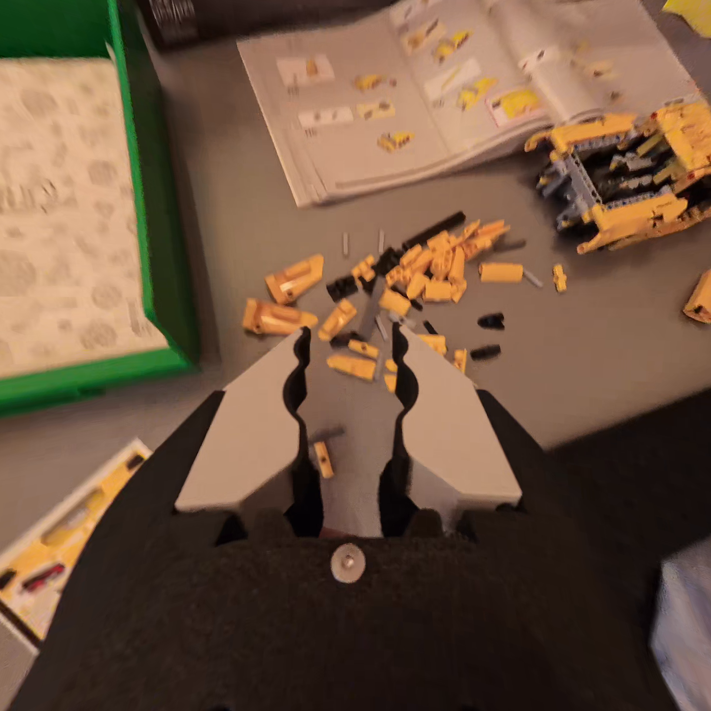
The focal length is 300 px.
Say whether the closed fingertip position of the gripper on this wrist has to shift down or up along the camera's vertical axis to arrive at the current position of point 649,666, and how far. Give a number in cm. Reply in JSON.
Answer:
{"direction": "down", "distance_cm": 5.9}

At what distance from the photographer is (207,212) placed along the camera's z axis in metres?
0.25

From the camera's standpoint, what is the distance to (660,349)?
28.5 centimetres

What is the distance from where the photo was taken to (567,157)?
0.27 meters

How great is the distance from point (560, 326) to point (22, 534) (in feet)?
1.43

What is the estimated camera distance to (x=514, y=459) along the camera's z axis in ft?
0.24

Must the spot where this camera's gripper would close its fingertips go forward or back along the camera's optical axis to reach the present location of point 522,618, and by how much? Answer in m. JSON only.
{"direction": "back", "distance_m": 0.109}

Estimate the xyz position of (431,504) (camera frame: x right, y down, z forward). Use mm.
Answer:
(18, 35, 69)

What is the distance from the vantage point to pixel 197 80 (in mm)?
280

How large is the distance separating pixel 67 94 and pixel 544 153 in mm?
425

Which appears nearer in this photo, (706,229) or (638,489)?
(638,489)

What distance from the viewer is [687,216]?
1.012 feet

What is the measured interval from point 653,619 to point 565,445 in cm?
14.4

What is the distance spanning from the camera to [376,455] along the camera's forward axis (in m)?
0.23

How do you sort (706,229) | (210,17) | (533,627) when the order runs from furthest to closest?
(706,229) > (210,17) > (533,627)

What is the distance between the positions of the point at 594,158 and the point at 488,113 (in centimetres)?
11.1

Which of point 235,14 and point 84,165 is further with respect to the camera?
point 235,14

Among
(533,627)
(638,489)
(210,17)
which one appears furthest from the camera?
(210,17)

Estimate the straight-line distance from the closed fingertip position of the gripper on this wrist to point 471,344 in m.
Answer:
0.15

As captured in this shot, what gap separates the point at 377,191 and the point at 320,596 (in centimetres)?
30.4

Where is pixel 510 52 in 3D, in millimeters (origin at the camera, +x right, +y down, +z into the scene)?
(161, -314, 309)

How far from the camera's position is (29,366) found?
0.625 ft

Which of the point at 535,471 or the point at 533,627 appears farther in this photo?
the point at 535,471

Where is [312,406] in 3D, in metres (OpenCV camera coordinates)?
(-0.033, 0.039, 0.232)

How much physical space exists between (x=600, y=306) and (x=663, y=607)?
25.2 centimetres

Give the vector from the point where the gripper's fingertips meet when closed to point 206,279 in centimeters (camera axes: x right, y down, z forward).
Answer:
(-12.1, -4.8, 8.9)

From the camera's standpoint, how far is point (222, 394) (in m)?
0.09
